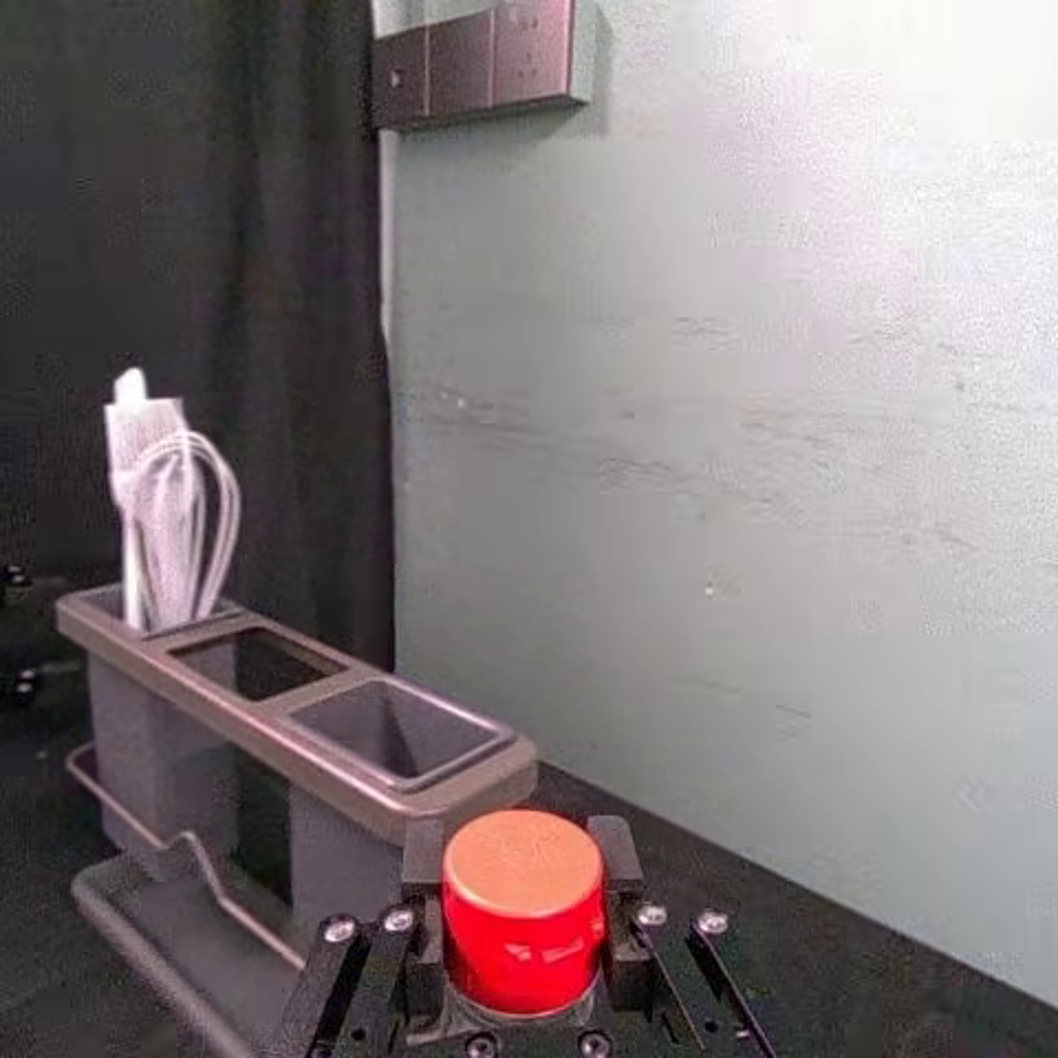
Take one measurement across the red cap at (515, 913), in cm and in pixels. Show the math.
Actual size ≈ 2.5 cm
Opposite edges: (444, 913), (607, 913)
Size in the image = 607 − 444 = 163 px
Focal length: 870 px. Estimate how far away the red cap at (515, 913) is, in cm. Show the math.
Depth = focal length × actual size / size in the image = 870 × 2.5 / 163 = 13.3 cm
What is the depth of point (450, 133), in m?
0.904
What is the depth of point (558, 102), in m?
0.786
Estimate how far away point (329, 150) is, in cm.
93.1
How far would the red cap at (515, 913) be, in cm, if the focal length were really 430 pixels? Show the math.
Depth = focal length × actual size / size in the image = 430 × 2.5 / 163 = 6.6 cm
